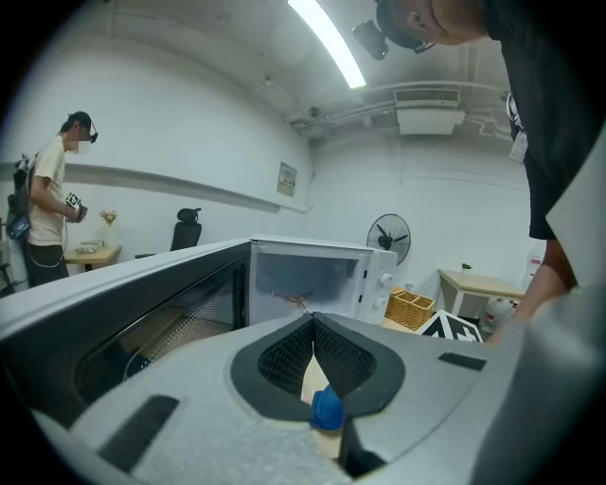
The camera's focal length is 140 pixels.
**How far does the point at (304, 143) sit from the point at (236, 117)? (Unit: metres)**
1.508 metres

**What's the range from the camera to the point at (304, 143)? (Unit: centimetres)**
The camera is 260.7 centimetres from the point at (304, 143).

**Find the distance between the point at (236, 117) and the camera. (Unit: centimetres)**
About 145.6 centimetres.

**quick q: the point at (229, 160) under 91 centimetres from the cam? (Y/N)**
N

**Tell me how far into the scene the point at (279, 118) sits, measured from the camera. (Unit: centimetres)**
It's roughly 201.3 centimetres from the lens.

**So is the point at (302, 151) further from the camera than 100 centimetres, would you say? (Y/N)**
Y

